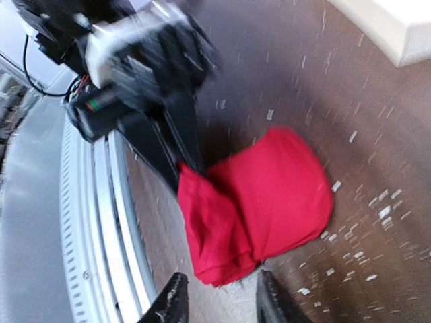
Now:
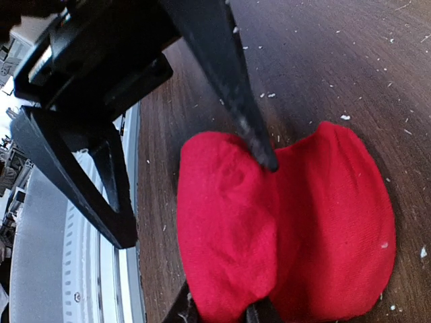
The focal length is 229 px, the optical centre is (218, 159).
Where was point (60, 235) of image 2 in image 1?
[57, 233]
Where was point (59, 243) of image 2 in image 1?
[58, 241]
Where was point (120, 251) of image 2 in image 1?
[123, 228]
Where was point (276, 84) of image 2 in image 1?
[227, 103]
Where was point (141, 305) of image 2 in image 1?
[147, 262]
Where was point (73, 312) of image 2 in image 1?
[81, 294]
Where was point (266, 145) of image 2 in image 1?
moved
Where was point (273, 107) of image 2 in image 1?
[226, 118]
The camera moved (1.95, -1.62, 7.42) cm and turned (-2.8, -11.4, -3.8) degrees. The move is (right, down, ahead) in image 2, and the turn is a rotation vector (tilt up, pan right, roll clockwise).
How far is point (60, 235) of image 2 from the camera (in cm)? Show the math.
Match in image 1: (57, 233)
Lens distortion: too large to triangulate
Depth by eye ≈ 22.8 cm
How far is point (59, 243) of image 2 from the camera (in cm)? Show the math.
Match in image 1: (58, 241)
Lens distortion: too large to triangulate
Depth by eye ≈ 22.2 cm
